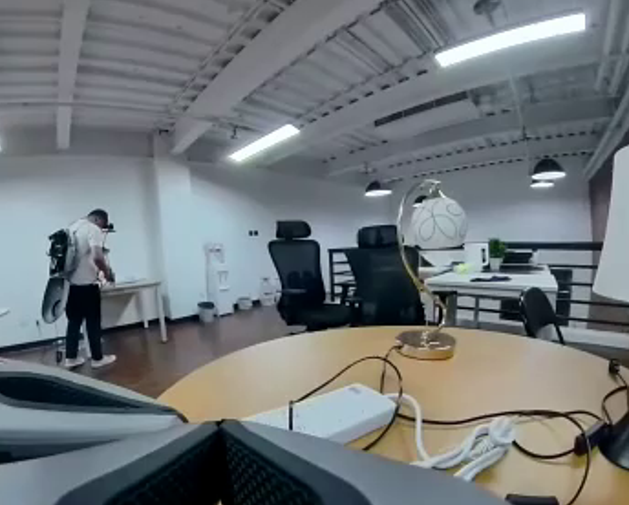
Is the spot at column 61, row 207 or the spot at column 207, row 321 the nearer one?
That's the spot at column 61, row 207.
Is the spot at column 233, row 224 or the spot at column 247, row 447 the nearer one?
That's the spot at column 247, row 447.
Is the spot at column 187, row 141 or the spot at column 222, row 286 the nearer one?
That's the spot at column 187, row 141.
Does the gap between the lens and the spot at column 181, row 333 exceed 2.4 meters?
Yes
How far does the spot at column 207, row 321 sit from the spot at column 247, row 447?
Around 4.02 meters, point to point.
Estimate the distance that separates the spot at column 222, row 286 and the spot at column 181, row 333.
About 1.10 meters apart.
